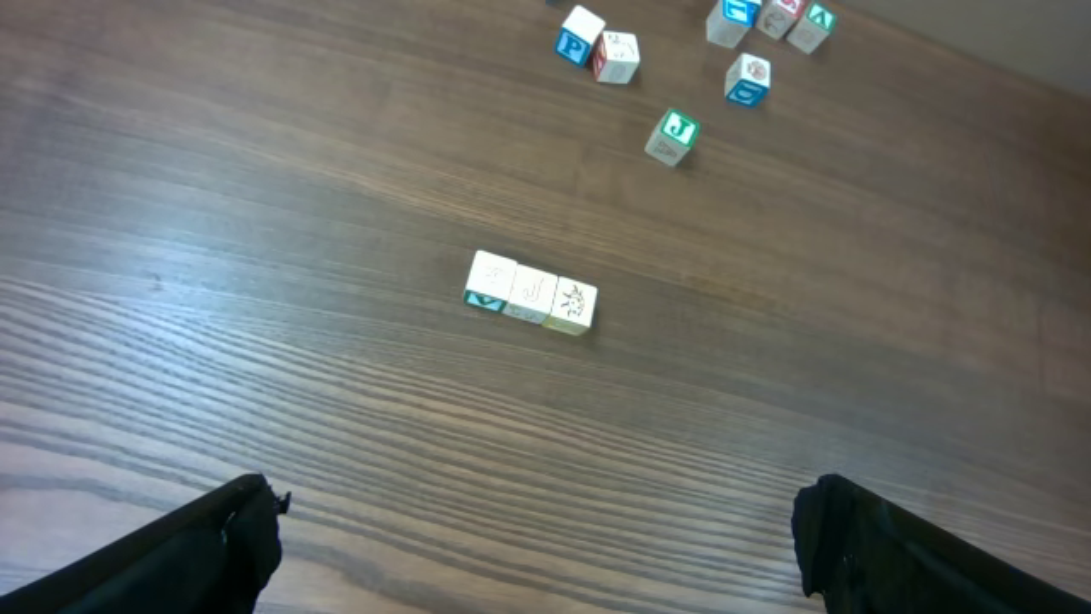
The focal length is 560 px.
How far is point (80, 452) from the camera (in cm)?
31.8
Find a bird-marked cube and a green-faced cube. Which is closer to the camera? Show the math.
Bird-marked cube: at (672, 139), depth ~ 45.7 cm
Green-faced cube: at (490, 280), depth ~ 37.9 cm
Compare the depths: 37.9 < 45.7
Closer: green-faced cube
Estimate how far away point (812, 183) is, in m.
0.518
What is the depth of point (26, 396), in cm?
32.0
